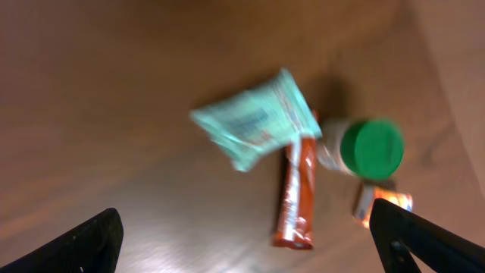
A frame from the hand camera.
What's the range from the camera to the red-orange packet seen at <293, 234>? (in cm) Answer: Roughly 30.5 centimetres.
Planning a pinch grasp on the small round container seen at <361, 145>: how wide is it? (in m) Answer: Roughly 0.059 metres.
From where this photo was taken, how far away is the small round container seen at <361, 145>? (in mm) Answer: Roughly 256 millimetres.
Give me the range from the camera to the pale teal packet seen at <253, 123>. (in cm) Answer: Roughly 28.4 centimetres.
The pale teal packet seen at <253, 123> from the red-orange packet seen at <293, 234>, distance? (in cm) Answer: Roughly 14.7 centimetres.
